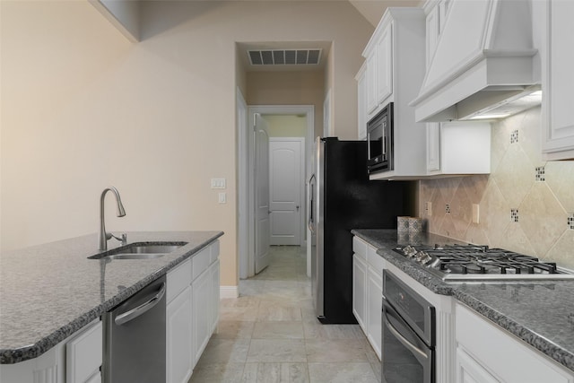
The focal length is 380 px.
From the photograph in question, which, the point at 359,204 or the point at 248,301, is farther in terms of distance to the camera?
the point at 248,301

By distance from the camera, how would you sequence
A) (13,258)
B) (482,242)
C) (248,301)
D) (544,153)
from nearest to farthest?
(544,153) < (13,258) < (482,242) < (248,301)

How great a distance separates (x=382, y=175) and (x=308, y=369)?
1.44 m

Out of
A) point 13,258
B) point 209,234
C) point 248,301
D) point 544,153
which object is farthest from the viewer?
point 248,301

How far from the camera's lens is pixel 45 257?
5.75 feet

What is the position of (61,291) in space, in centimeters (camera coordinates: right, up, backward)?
(-72, -32, -120)

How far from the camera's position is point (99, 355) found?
1.09 meters

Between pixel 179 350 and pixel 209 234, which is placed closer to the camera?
pixel 179 350

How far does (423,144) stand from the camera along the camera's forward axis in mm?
2494

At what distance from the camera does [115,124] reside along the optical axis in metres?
4.05

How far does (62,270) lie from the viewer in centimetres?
150

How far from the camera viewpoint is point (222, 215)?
4020mm

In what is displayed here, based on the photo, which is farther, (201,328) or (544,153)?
(201,328)

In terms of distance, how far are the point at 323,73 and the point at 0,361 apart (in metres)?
4.77

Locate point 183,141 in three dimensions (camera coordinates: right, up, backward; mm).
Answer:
(-1112, 539, -4043)

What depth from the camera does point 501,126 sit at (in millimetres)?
1978

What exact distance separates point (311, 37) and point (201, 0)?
1.24 m

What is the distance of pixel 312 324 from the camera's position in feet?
10.7

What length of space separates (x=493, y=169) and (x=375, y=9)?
2.31m

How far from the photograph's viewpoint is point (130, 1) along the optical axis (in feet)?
12.4

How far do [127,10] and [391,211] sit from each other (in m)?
3.19

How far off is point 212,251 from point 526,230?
190 centimetres

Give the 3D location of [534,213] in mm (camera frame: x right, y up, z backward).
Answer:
(1118, -97, -1698)
